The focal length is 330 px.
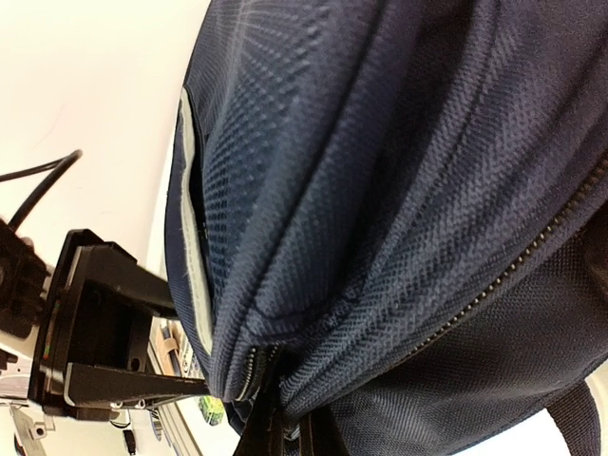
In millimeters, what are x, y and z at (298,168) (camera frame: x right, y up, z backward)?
(0, 11, -62)

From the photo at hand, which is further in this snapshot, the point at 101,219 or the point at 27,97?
the point at 101,219

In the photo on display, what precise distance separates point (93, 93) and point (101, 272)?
0.608 m

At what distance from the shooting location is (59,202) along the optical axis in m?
0.572

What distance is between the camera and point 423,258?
62 mm

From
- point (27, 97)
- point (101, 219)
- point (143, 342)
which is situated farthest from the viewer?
point (101, 219)

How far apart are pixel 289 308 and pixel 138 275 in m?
0.110

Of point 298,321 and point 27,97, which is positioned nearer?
point 298,321

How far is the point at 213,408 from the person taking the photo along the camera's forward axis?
33.9cm

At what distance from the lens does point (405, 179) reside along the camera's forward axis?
66mm

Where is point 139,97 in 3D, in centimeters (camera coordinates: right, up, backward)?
(-34.2, 28.5, -61.5)

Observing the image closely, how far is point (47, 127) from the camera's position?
51.5 centimetres

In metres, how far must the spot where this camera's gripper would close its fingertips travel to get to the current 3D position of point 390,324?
0.045

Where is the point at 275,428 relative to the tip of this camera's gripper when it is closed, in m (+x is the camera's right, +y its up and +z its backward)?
(-0.008, 0.002, 0.024)

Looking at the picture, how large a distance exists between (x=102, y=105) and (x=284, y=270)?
702 mm

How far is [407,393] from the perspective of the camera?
0.101 m

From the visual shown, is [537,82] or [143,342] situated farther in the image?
[143,342]

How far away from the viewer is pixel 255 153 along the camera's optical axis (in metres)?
0.071

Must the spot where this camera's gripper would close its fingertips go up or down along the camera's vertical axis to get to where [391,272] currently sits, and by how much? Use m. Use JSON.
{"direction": "up", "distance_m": 0.042}

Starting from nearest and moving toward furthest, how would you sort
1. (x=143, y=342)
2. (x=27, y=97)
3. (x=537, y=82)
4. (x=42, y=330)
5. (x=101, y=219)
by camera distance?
(x=537, y=82) → (x=42, y=330) → (x=143, y=342) → (x=27, y=97) → (x=101, y=219)

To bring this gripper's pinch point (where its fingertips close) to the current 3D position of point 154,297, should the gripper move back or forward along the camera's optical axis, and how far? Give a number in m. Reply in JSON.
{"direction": "forward", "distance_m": 0.055}

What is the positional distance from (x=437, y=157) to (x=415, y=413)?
9.6 centimetres

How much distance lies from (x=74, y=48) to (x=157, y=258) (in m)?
0.486

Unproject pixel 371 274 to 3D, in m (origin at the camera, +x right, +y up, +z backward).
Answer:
(0.016, -0.010, -0.069)

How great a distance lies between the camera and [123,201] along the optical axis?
66.0 centimetres

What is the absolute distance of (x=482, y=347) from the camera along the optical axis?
0.096 metres

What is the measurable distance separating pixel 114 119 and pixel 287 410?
0.705 metres
